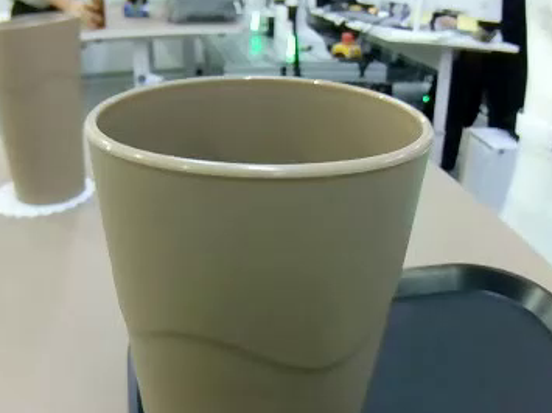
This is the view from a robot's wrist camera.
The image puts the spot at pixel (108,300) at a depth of 13.3 inches.
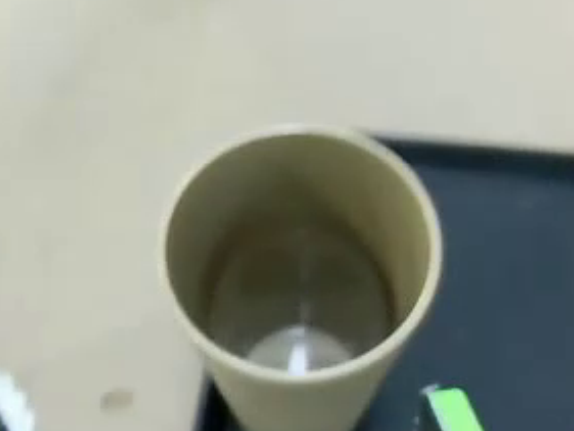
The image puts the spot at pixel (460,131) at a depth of 17.2 inches.
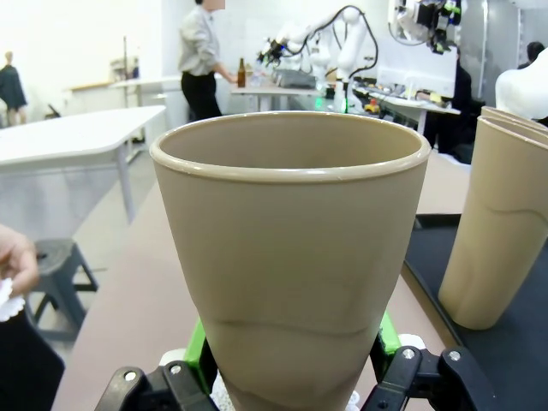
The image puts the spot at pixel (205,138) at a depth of 4.3 inches.
